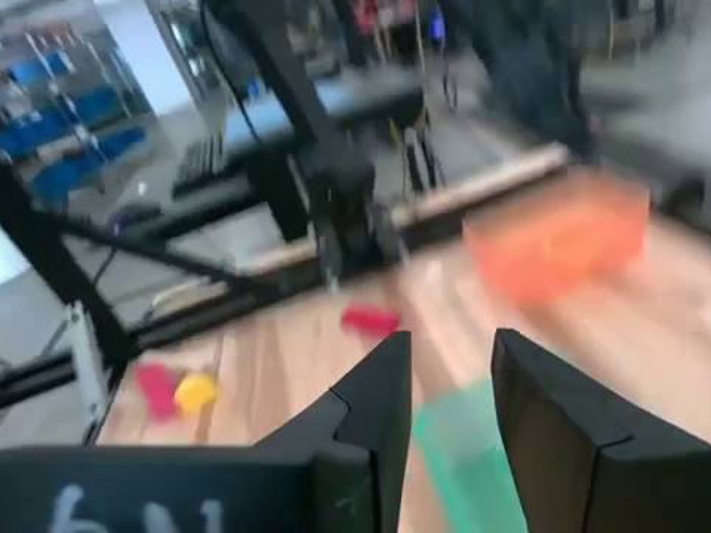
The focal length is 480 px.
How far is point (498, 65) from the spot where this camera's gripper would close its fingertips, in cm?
33.0

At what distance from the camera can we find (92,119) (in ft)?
15.293

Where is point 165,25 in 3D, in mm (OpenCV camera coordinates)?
(-1762, -2255, 4683)

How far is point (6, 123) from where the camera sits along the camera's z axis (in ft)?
14.353

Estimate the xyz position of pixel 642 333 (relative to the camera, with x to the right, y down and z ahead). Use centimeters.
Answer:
(27.1, 6.4, 42.1)

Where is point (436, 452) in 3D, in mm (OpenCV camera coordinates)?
(65, 147, 371)

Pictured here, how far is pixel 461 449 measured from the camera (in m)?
0.381

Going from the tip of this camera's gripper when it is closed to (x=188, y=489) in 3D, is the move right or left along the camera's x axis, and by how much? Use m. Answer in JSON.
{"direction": "left", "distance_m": 0.035}

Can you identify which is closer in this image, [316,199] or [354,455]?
[354,455]

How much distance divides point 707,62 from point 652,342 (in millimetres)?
4558

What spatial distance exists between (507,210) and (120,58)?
16.391 ft

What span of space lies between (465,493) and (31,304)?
11.548 feet

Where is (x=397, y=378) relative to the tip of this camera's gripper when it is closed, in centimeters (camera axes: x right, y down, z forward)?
(-1.6, -0.1, -2.8)

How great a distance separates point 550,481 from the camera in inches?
2.71

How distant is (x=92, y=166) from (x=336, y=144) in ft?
15.873

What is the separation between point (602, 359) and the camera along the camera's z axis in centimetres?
41.4

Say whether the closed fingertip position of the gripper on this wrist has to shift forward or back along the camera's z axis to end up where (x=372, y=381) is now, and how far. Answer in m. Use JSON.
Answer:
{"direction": "back", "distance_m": 0.030}

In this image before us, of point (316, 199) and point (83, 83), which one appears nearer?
point (316, 199)

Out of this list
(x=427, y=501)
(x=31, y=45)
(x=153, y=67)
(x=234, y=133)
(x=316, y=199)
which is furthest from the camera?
(x=153, y=67)

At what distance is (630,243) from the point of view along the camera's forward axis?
50.5 centimetres

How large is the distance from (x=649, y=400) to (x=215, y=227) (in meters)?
0.959

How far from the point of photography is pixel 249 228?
1.099 metres

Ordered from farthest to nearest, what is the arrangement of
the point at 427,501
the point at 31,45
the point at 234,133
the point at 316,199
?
the point at 31,45, the point at 234,133, the point at 316,199, the point at 427,501

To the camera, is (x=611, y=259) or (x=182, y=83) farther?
(x=182, y=83)

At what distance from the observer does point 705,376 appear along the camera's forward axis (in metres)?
0.360

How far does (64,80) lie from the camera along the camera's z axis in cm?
448.2

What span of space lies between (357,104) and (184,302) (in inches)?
20.25
